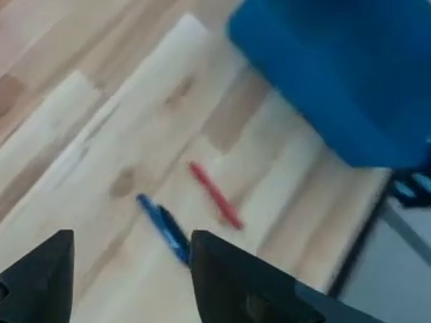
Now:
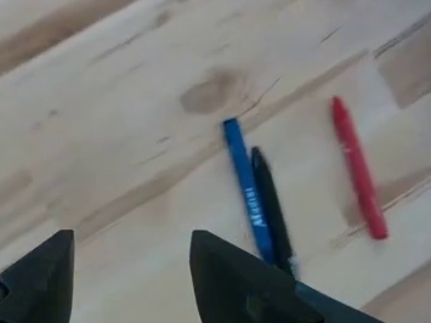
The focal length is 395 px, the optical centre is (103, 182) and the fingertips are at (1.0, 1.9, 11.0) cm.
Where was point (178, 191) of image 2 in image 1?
[125, 247]
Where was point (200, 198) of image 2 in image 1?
[138, 246]
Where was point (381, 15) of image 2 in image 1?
[196, 109]
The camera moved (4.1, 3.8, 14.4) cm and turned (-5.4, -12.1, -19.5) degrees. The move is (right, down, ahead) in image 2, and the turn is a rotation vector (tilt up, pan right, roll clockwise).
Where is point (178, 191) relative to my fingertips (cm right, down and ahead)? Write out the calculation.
In image 1: (125, 247)
Lens distortion: small
With the camera's turn undone = (125, 247) rotated by (5.4, 12.1, 19.5) degrees = (191, 229)
Parallax in y = 229 - 191 = 38 px
Pixels from centre = 229 - 182 = 47 px
Depth = (focal length * move down - pixels from centre * move ahead) / parallax = (395 * 3.8 - 47 * 14.4) / 38 = (1501 - 676.8) / 38 = 824.2 / 38 = 21.7 cm
Right of the camera = (x - centre x) * depth / focal length = (178 - 103) * 21.7 / 395 = 4.1 cm
Down from the camera = (y - centre y) * depth / focal length = (191 - 182) * 21.7 / 395 = 0.5 cm
From the fingertips = (right, down, depth) - fingertips = (4.1, 0.5, 21.7) - (1.0, 1.9, 11.0) = (3.1, -1.4, 10.7) cm
Between the fingers? no
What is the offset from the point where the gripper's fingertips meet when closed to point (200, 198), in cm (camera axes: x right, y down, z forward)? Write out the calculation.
In image 1: (138, 246)
Lens distortion: small
With the camera's turn undone = (138, 246) rotated by (5.4, 12.1, 19.5) degrees = (204, 233)
Parallax in y = 233 - 198 = 35 px
Pixels from centre = 233 - 182 = 51 px
Depth = (focal length * move down - pixels from centre * move ahead) / parallax = (395 * 3.8 - 51 * 14.4) / 35 = (1501 - 734.4) / 35 = 766.6 / 35 = 21.9 cm
Right of the camera = (x - centre x) * depth / focal length = (200 - 103) * 21.9 / 395 = 5.4 cm
Down from the camera = (y - centre y) * depth / focal length = (198 - 182) * 21.9 / 395 = 0.9 cm
From the fingertips = (right, down, depth) - fingertips = (5.4, 0.9, 21.9) - (1.0, 1.9, 11.0) = (4.4, -1.0, 10.9) cm
Between the fingers? no
